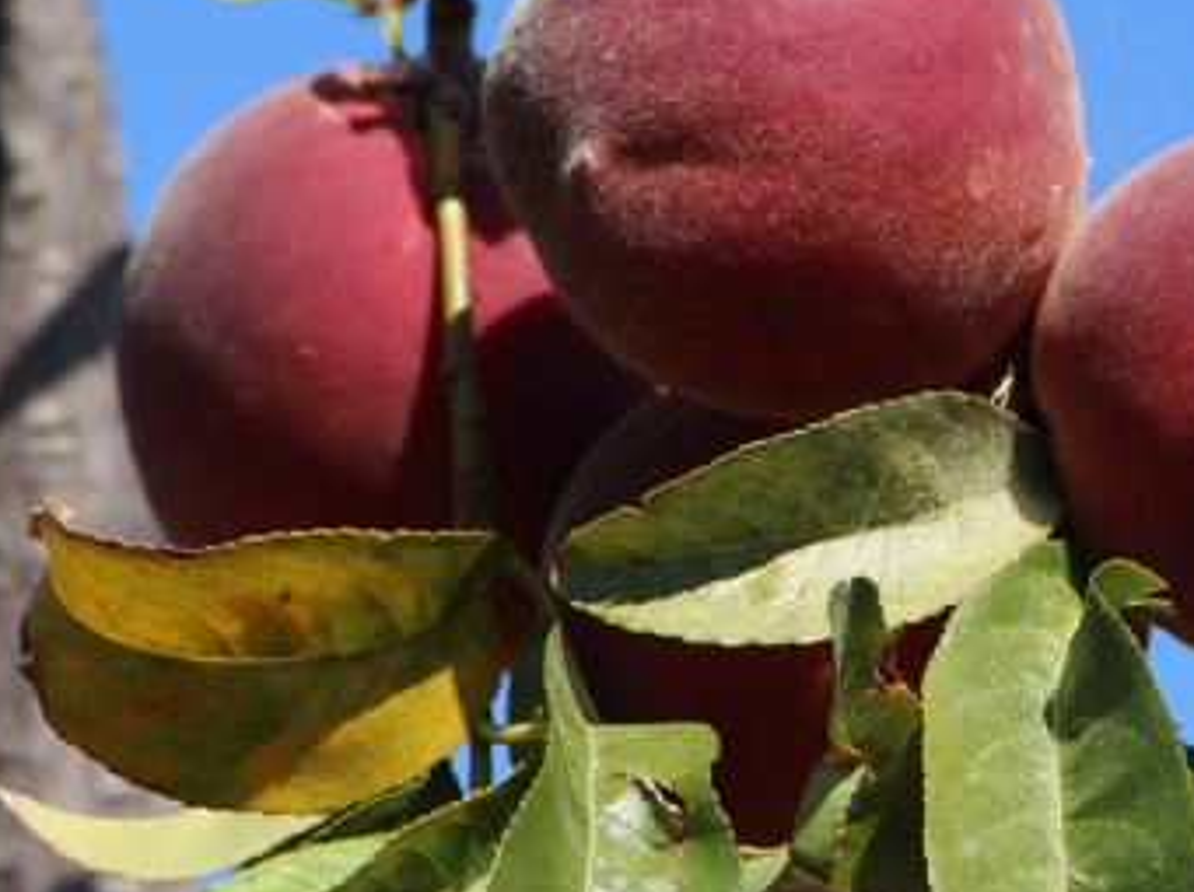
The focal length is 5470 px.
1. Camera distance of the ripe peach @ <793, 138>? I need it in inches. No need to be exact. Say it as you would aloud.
Twenty-five inches.
